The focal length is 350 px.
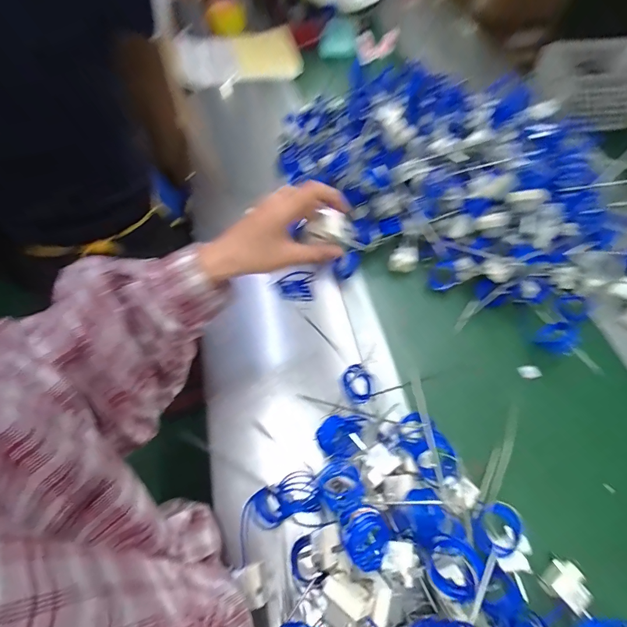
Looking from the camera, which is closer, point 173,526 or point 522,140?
point 173,526

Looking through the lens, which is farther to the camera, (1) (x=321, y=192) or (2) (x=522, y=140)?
(2) (x=522, y=140)

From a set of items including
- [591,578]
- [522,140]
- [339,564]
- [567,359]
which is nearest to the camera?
[339,564]

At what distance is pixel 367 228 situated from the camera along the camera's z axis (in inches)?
23.44

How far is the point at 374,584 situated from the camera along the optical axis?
309mm

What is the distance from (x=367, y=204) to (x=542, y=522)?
53.4cm

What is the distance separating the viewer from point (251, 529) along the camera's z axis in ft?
1.285

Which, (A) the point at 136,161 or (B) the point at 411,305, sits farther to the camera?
(A) the point at 136,161

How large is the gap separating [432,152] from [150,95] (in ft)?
1.639

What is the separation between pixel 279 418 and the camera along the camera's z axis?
702 mm

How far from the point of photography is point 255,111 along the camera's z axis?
967 millimetres

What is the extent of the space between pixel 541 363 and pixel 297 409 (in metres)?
0.432

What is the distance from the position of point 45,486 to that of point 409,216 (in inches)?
23.04

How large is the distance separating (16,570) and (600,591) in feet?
1.924

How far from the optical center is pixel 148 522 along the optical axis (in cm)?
29.0

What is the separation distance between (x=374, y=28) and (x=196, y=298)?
54.54 inches

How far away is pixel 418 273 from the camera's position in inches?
23.47

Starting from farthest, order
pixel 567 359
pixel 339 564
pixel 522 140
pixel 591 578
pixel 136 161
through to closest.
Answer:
pixel 136 161 → pixel 522 140 → pixel 567 359 → pixel 591 578 → pixel 339 564

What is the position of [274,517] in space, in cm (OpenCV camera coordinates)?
(-4.2, 22.1, 37.8)

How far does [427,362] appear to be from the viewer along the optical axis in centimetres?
57.0

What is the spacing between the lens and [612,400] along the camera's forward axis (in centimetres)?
48.8

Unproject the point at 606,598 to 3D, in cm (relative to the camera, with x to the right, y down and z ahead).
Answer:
(34.7, 33.7, 41.2)

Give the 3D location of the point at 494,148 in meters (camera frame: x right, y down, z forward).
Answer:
(0.322, -0.294, 0.622)
